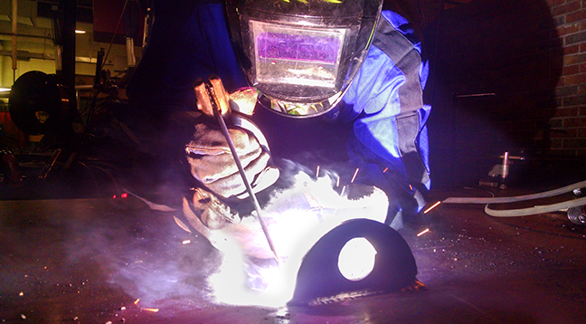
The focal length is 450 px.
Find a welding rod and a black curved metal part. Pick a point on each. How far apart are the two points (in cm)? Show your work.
Welding rod: pixel (241, 169), depth ≈ 49.0 cm
Black curved metal part: pixel (331, 277), depth ≈ 44.7 cm
Gap across the image ≈ 14.0 cm
Depth gap = 49.0 − 44.7 = 4.3 cm
Total distance = √(gap across the image² + depth gap²) = √(14.0² + 4.3²) = 14.6 cm
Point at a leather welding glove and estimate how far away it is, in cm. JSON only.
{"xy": [218, 148], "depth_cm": 51.4}
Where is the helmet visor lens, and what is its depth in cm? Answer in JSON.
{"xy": [297, 54], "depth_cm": 59.3}
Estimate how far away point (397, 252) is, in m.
0.475
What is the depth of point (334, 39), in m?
0.610
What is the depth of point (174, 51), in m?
0.729
